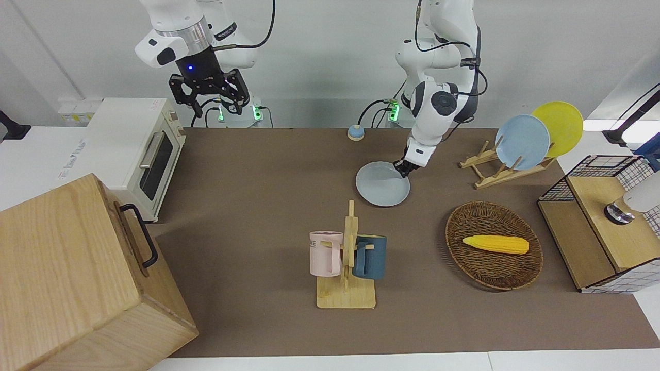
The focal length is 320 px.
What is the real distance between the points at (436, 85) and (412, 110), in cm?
8.9
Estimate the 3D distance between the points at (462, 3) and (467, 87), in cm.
20.9
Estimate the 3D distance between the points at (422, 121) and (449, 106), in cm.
7.8
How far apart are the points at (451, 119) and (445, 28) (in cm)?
25.1
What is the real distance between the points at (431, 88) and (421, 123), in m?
0.101
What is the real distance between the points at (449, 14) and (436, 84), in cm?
17.3
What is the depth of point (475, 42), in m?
0.849
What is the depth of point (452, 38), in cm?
86.5
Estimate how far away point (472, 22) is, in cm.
83.2
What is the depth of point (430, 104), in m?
0.810
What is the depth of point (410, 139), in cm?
91.9
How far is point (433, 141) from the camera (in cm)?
88.5
